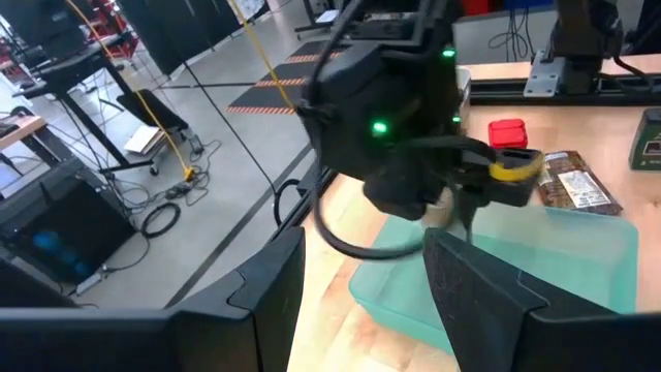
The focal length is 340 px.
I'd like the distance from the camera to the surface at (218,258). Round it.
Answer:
The z-distance from the camera to the surface at (218,258) is 1.8 m.
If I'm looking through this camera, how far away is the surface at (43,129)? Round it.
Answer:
Judging by eye, the surface at (43,129) is 2.0 m from the camera.
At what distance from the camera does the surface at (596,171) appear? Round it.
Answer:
The camera is separated from the surface at (596,171) by 0.5 m.
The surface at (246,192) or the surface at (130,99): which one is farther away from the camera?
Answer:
As for the surface at (246,192) and the surface at (130,99), the farther away is the surface at (130,99).
